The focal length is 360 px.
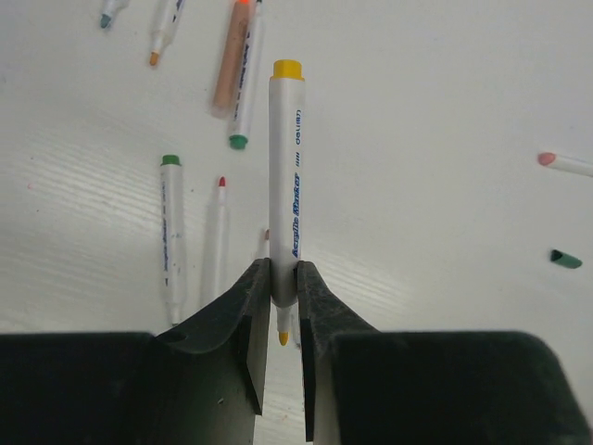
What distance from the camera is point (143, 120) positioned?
0.755ft

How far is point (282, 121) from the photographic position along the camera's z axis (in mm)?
131

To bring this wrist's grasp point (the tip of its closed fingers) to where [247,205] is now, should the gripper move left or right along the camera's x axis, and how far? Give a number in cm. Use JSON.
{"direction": "left", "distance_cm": 3.0}

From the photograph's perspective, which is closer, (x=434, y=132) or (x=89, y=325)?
(x=89, y=325)

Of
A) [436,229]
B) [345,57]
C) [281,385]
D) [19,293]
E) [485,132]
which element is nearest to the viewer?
[19,293]

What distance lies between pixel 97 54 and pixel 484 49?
1.055ft

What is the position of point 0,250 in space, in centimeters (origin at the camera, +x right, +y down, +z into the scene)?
(-16.8, 1.3, 20.2)

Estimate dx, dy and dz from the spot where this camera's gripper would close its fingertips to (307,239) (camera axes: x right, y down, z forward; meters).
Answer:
(0.012, -0.008, 0.116)

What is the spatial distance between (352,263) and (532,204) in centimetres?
20.2

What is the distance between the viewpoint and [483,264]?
1.056 feet

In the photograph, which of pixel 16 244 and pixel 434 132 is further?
pixel 434 132

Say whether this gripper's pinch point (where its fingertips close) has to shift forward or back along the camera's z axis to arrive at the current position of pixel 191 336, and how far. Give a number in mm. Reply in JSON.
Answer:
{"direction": "back", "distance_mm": 77}

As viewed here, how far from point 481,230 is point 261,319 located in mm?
275

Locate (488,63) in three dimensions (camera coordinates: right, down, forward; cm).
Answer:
(17.6, -15.3, 33.4)

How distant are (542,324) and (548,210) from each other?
0.361 ft

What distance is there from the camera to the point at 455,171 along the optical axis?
31.6 cm

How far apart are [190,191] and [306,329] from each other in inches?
7.15

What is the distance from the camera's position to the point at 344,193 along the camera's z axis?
0.911ft

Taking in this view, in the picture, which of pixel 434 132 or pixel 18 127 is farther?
pixel 434 132

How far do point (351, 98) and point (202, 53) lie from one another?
0.12m

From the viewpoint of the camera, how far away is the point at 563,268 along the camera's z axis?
357 mm

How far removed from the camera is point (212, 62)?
24.7 cm

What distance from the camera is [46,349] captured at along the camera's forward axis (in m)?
0.03

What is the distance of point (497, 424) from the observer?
0.095 feet

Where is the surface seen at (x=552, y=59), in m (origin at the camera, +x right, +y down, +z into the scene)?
(0.257, -0.170, 0.363)

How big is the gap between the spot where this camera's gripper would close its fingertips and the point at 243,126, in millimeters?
130

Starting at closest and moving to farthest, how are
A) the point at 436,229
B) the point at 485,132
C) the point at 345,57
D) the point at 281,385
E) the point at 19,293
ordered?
the point at 19,293 → the point at 281,385 → the point at 345,57 → the point at 436,229 → the point at 485,132
